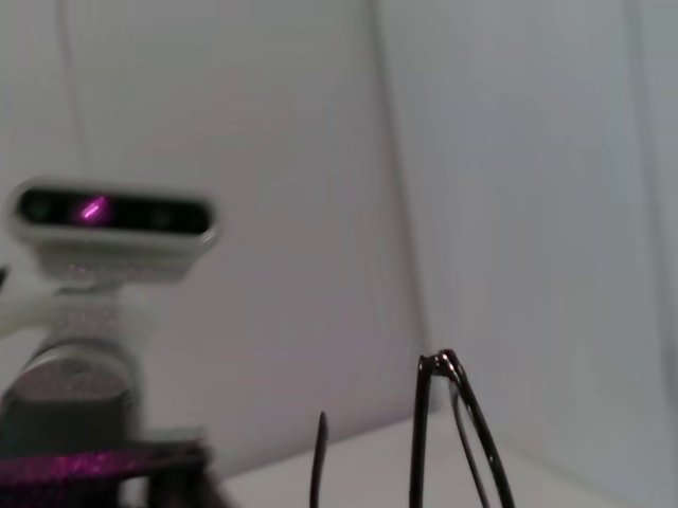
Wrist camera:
Euclidean the spot at (398, 276)–the spot at (535, 38) (inches): 13.8
Euclidean the spot at (452, 311)–the spot at (214, 72) (inches): 15.7
Euclidean the spot at (475, 116)–the spot at (239, 396) (inches): 16.5
nearer of the spot at (398, 276) and the spot at (601, 324): spot at (601, 324)
the spot at (535, 38) depth estimate (inches): 22.9
the spot at (475, 116) depth estimate (inches): 26.9
the spot at (239, 396) range from camera (inches): 30.2
